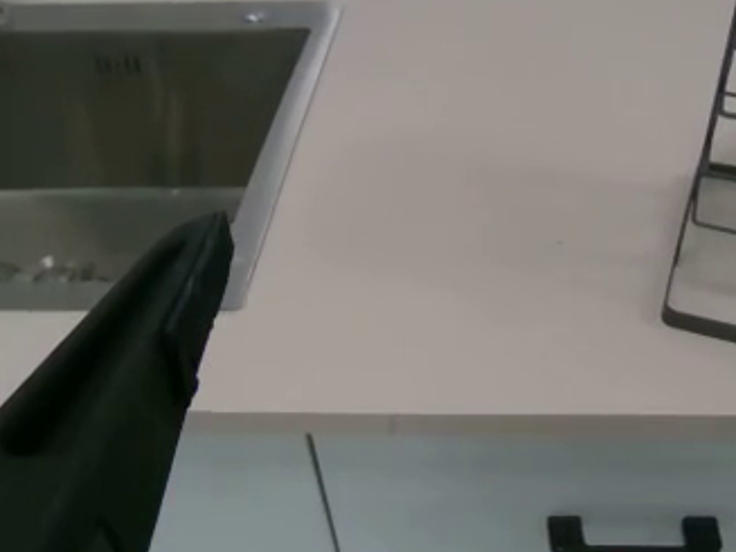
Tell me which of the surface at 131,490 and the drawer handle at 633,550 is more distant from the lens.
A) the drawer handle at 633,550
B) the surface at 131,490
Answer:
A)
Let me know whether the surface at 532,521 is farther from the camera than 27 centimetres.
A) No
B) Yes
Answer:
B)
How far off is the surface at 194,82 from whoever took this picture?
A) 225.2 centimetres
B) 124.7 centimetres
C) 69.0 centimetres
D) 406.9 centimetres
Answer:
C)
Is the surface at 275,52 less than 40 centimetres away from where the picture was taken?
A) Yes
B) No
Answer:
B)
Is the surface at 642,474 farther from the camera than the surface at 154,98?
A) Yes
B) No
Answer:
B)
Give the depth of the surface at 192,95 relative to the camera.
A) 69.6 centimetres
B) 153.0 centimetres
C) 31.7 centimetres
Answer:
A)
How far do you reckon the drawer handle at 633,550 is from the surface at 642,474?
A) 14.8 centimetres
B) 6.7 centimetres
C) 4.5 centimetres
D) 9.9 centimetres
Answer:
B)
